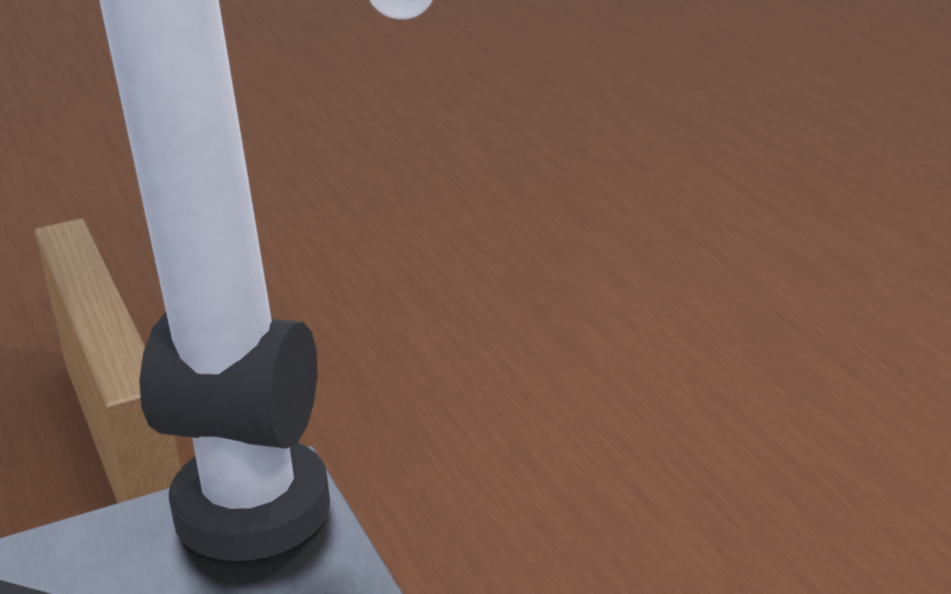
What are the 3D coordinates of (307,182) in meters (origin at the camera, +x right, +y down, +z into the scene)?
(-0.384, -0.263, 3.189)

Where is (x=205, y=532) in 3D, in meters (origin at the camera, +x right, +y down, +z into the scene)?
(-0.217, 0.189, 1.118)

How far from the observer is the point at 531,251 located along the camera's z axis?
2850 millimetres

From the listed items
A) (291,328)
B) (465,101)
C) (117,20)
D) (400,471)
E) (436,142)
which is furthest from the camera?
(465,101)

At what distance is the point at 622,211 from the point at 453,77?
0.913 m

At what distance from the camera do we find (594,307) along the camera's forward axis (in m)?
2.643

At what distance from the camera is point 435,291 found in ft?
8.943

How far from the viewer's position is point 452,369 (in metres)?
2.481

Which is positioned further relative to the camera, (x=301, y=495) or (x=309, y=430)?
(x=309, y=430)

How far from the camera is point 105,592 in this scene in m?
1.106

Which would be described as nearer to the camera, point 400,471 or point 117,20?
point 117,20

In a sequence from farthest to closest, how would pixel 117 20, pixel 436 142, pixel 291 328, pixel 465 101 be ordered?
1. pixel 465 101
2. pixel 436 142
3. pixel 291 328
4. pixel 117 20

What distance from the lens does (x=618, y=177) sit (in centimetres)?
313.6

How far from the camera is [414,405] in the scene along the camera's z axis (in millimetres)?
2389

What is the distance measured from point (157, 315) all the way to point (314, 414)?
0.496 metres

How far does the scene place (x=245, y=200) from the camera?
1.017 metres

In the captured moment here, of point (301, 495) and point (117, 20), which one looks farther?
point (301, 495)

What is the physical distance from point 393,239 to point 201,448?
1.826 metres

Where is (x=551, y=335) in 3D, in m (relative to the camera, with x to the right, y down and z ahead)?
(0.140, 0.070, 2.565)

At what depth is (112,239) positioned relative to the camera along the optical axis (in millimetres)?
2986

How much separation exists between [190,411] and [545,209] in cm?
199.3

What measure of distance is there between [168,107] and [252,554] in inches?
15.02

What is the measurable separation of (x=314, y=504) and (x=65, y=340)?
4.482 feet
